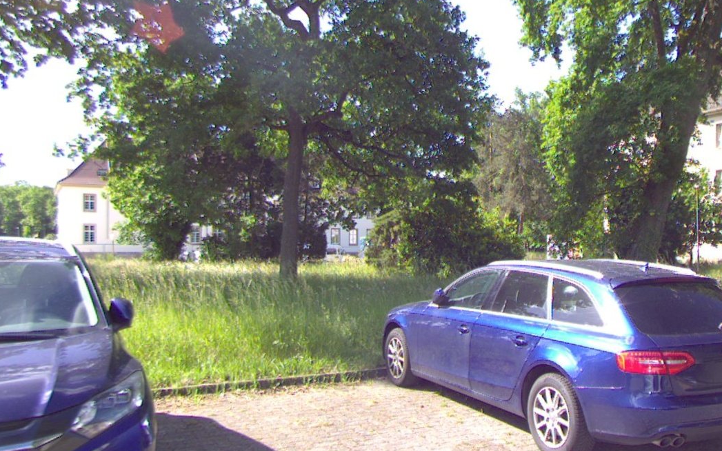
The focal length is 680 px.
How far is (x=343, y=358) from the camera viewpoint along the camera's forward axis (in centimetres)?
815

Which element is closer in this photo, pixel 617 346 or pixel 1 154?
pixel 617 346

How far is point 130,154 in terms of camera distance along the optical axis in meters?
22.1

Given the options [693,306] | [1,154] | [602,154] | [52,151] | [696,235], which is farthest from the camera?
[52,151]

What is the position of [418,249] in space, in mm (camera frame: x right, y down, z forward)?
(2514, 1018, 28860)

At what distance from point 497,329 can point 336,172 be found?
25.1 m

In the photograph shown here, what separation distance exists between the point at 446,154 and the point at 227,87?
9.08 m

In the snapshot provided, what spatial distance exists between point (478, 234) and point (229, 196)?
2282 centimetres

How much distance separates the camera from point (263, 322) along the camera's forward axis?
876 centimetres

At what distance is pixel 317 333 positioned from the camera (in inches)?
341

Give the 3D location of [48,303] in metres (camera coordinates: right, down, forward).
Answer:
(-2.55, 0.62, 5.84)

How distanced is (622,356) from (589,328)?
1.00 ft

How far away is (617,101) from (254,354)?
1546 cm

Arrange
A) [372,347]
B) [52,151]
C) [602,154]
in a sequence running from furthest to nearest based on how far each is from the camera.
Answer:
[52,151] → [602,154] → [372,347]

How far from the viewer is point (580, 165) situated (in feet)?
69.1

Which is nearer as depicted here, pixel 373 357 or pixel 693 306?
pixel 693 306

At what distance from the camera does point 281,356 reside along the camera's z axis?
803cm

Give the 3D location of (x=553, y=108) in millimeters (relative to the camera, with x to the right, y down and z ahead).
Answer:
(7905, -4599, 27310)

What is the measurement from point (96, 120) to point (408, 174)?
27.3 meters

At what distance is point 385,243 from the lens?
32.9m

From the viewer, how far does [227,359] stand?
312 inches

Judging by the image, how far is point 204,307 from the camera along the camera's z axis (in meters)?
9.10

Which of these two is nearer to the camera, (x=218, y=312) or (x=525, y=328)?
(x=525, y=328)
